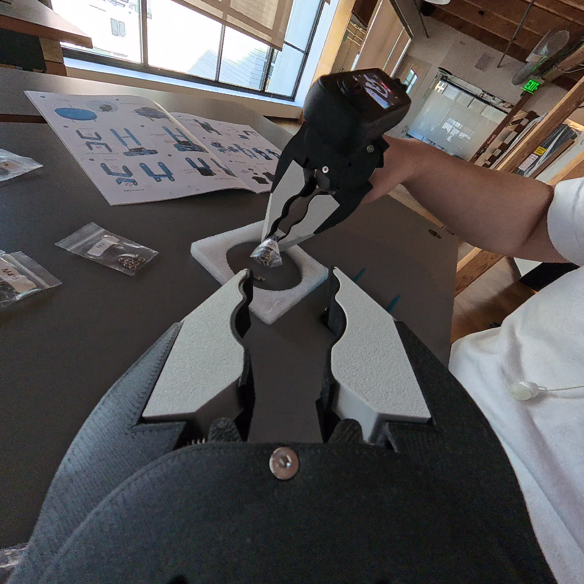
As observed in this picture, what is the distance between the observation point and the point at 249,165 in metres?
0.461

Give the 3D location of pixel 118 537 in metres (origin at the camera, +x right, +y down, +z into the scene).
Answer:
(-0.029, 0.041, 0.041)

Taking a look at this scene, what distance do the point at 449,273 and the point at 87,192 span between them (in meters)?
0.557

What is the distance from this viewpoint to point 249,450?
0.171 feet

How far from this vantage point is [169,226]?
27.3 centimetres

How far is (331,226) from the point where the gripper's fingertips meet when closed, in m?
0.123

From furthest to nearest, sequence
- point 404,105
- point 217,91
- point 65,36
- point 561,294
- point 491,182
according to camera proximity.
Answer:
point 217,91 > point 65,36 > point 491,182 > point 561,294 > point 404,105

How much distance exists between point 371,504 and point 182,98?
2.582ft

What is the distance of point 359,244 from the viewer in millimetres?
411

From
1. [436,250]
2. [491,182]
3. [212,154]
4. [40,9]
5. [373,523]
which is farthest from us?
[40,9]

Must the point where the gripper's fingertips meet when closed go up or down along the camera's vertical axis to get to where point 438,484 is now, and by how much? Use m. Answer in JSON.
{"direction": "down", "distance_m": 0.051}

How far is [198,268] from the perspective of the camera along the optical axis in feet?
0.813

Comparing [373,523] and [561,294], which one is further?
[561,294]

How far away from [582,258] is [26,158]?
0.626 meters

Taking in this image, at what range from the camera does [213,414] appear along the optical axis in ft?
0.217

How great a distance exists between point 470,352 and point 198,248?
12.37 inches

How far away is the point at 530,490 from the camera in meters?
0.170

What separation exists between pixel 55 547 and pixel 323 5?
23.168ft

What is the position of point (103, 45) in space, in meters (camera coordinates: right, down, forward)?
(-2.048, -2.671, 2.658)

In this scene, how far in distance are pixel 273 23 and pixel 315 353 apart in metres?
5.722

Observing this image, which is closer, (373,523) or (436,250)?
(373,523)

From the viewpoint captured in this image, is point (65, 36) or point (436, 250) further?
point (65, 36)

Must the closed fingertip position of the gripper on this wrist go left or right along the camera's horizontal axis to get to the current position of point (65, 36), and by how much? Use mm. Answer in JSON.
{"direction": "left", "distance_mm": 774}

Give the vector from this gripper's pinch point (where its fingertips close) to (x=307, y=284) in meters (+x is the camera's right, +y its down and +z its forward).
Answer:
(0.018, 0.006, 0.125)

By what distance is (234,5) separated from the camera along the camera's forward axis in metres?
3.329

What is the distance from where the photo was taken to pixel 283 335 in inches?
9.06

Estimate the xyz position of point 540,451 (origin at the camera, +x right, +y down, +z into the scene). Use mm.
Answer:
(180, 116, 177)
